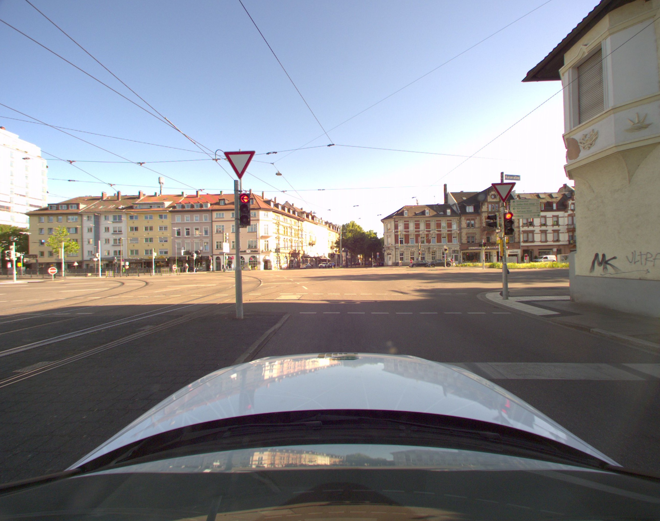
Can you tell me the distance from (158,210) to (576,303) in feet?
233

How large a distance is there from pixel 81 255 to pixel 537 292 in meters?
83.8

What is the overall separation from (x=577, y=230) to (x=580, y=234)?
132mm

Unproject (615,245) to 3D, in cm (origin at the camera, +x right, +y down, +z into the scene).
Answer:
(735, -34, 647)

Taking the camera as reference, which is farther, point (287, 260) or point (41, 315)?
point (287, 260)

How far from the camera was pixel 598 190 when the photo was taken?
687 centimetres

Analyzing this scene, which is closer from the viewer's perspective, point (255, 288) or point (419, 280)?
point (255, 288)

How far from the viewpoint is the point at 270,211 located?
59.4 metres

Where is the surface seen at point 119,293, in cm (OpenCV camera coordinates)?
(-1094, 175, 1254)

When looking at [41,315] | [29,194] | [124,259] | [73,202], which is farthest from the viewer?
[29,194]

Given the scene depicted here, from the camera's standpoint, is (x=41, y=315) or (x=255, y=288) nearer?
(x=41, y=315)

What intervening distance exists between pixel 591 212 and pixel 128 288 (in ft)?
70.8

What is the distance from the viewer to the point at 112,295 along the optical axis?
11.9 meters

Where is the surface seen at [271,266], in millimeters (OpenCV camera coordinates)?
(-14967, 1730, 58791)

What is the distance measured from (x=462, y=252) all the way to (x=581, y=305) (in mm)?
54870

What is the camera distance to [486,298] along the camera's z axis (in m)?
9.48

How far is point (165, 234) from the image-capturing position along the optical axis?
58415 millimetres

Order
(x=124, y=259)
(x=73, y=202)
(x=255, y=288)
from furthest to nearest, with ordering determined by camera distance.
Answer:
(x=73, y=202) → (x=124, y=259) → (x=255, y=288)

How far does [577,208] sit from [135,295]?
1720 centimetres

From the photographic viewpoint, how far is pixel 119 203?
6176 centimetres

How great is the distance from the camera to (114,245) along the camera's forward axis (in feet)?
192

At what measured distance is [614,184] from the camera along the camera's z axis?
6.43 meters

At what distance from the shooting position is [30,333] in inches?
202
